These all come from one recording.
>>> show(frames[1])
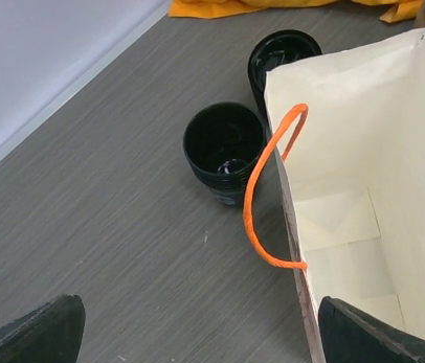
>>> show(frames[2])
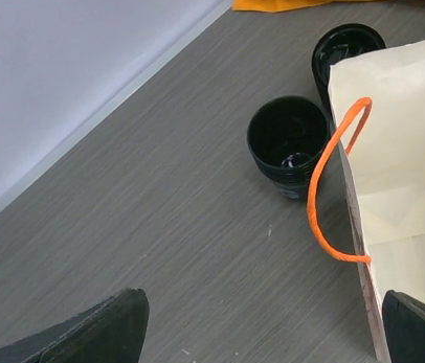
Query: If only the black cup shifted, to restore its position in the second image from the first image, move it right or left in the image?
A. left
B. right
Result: B
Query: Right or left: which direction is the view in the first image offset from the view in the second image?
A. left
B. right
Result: B
